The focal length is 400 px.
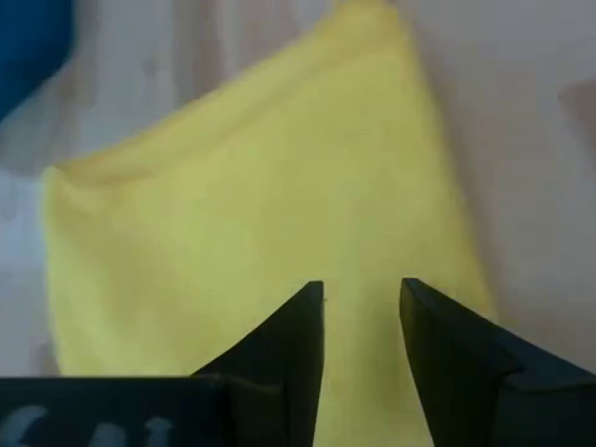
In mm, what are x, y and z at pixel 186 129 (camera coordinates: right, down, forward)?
(-50, -43, 187)

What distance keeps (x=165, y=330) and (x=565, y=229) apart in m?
0.15

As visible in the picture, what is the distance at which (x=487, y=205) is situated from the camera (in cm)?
12.7

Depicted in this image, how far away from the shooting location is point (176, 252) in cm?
17.3

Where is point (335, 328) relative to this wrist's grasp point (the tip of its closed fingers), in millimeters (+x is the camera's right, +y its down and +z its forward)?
(-4, 15, 26)

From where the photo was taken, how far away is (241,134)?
0.17 m

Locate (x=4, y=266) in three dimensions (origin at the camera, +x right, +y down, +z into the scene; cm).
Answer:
(-20.5, 3.0, 29.1)

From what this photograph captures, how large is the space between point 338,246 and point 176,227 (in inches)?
2.98

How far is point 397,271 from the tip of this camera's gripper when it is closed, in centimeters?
2.5

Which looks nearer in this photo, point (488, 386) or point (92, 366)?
point (488, 386)

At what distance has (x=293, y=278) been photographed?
14.5cm

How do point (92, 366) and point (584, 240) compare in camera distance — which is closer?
point (584, 240)

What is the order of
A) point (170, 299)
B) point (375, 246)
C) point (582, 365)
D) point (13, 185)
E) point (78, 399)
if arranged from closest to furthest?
point (78, 399) < point (582, 365) < point (375, 246) < point (170, 299) < point (13, 185)

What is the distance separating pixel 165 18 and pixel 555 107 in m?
0.23

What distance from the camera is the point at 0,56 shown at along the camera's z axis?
295 millimetres

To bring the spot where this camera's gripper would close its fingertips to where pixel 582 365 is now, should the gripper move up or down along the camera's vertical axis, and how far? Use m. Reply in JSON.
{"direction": "down", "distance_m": 0.019}

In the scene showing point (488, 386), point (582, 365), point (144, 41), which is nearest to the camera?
point (488, 386)

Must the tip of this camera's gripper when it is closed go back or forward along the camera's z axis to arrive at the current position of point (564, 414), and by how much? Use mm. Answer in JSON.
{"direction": "back", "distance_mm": 67}

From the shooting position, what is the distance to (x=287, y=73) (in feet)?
0.54

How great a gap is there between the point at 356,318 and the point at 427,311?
0.05 meters

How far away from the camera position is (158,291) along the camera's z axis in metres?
0.17

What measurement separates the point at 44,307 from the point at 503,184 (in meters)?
0.26

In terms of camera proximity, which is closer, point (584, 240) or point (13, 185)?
point (584, 240)

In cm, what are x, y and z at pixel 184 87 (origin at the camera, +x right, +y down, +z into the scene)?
(-6.3, -7.6, 22.8)

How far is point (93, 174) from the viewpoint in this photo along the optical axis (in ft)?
0.68

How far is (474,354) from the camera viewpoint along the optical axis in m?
0.06

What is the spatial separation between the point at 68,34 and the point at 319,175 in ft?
0.91
